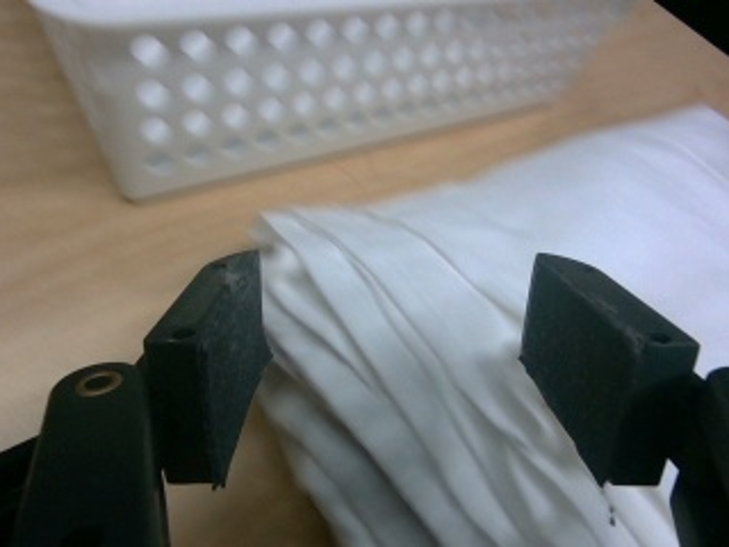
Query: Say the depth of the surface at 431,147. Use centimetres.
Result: Close to 26.8 cm.
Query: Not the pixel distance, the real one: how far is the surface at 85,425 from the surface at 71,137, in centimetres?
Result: Somewhere around 19.3 cm.
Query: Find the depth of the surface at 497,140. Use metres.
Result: 0.287 m, roughly.
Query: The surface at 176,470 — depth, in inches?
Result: It's about 2.9 in away.
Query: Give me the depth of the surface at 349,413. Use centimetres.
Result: Looks like 13.9 cm.
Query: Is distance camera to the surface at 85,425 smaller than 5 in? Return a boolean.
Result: true
